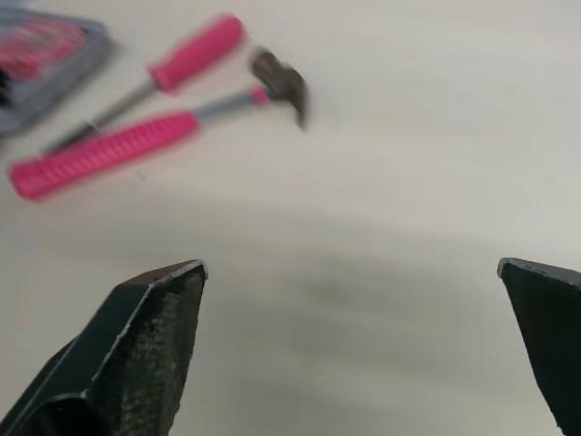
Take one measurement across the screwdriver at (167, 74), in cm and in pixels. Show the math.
True span ≈ 14.5 cm
Opposite edges: (65, 147), (240, 23)
Apparent span = √((240 - 65)² + (147 - 23)²) = 214 px
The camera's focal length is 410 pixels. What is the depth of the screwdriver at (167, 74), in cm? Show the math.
Distance from the camera = focal length × true span / apparent span = 410 × 14.5 / 214 = 27.8 cm
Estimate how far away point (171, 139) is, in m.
0.231
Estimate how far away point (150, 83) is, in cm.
28.0
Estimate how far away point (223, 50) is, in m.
0.280
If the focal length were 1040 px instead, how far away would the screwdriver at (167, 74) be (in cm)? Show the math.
Distance from the camera = focal length × true span / apparent span = 1040 × 14.5 / 214 = 70.5 cm
